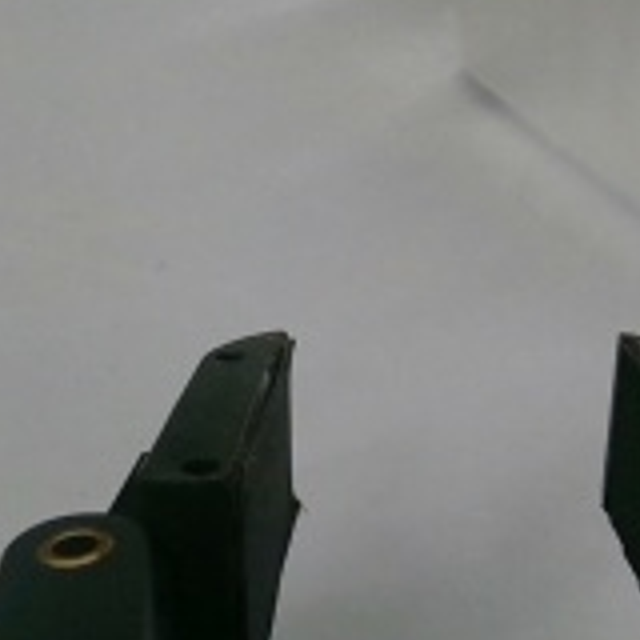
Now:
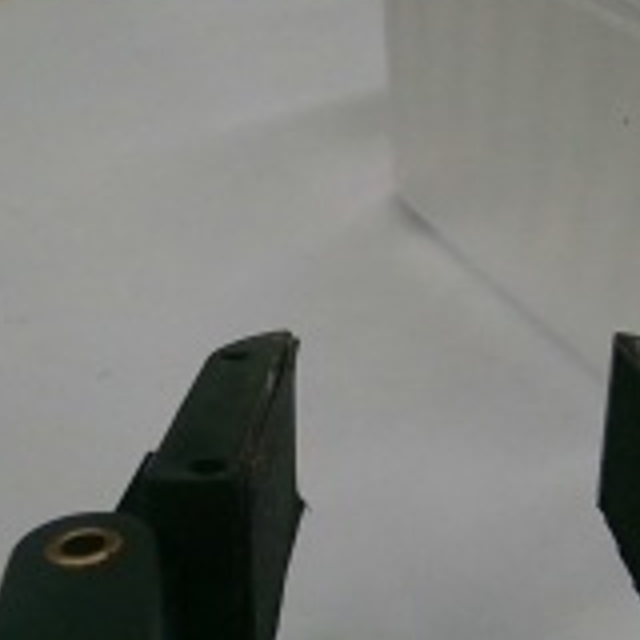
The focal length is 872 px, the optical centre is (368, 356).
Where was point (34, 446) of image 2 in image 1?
[92, 343]
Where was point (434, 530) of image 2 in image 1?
[514, 420]
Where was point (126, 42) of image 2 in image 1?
out of view
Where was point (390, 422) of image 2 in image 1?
[464, 309]
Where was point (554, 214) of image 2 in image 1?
out of view
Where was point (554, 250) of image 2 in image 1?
out of view
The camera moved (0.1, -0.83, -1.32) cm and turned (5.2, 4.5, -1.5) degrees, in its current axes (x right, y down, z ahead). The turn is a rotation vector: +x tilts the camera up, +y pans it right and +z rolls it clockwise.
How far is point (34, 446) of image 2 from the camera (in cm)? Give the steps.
In image 1: (92, 343)
Lens distortion: small
Without the rotation = (92, 343) rotated by (-5.2, -4.5, 1.5) degrees = (13, 415)
Parallax in y = 415 - 446 = -31 px
Pixels from centre = 415 - 356 = 59 px
Depth = (focal length × move down - pixels from centre × move ahead) / parallax = (872 × (-0.83) - 59 × (-1.32)) / (-31) = (-723.76 - (-77.88)) / (-31) = -645.88 / (-31) = 20.8 cm
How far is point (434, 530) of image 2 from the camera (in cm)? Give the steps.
In image 1: (514, 420)
Lens distortion: small
Without the rotation = (514, 420) rotated by (-5.2, -4.5, 1.5) degrees = (443, 502)
Parallax in y = 502 - 530 = -28 px
Pixels from centre = 502 - 356 = 146 px
Depth = (focal length × move down - pixels from centre × move ahead) / parallax = (872 × (-0.83) - 146 × (-1.32)) / (-28) = (-723.76 - (-192.72)) / (-28) = -531.04 / (-28) = 19.0 cm
